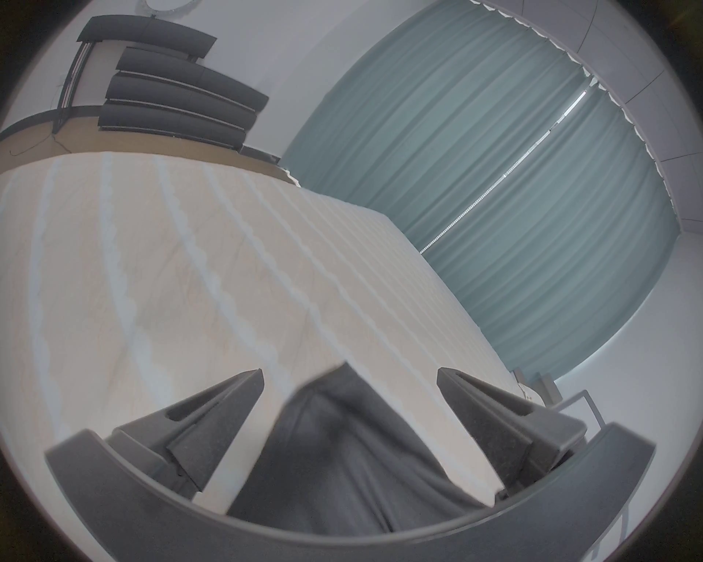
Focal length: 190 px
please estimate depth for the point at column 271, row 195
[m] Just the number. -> 0.324
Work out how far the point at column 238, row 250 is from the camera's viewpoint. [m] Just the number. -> 0.190
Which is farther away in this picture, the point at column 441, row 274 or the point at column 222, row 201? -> point at column 441, row 274
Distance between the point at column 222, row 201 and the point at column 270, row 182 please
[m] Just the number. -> 0.178
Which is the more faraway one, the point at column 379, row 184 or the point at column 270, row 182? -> point at column 379, row 184
